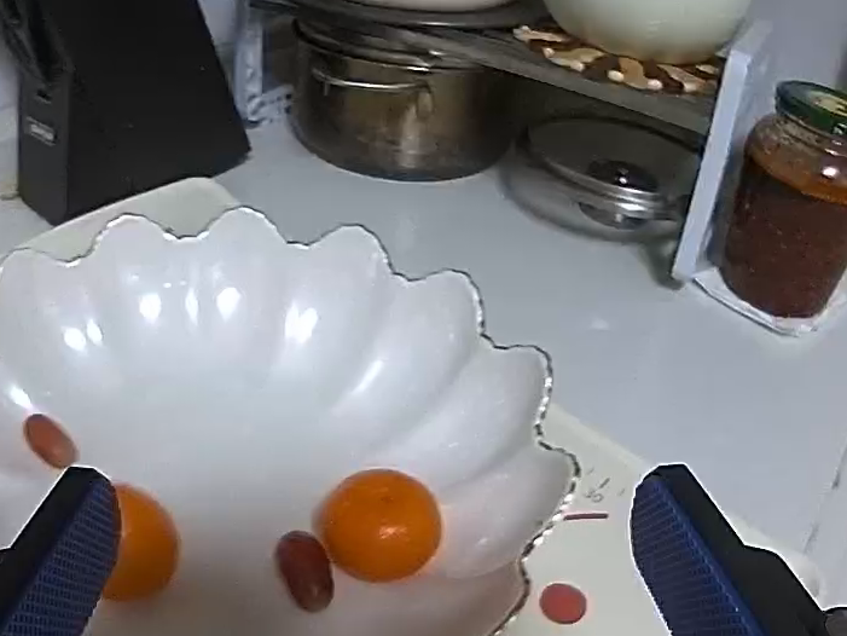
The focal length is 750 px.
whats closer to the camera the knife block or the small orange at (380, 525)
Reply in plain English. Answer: The nearer one is the small orange.
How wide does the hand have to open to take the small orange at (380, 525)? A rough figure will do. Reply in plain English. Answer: Roughly 5 cm.
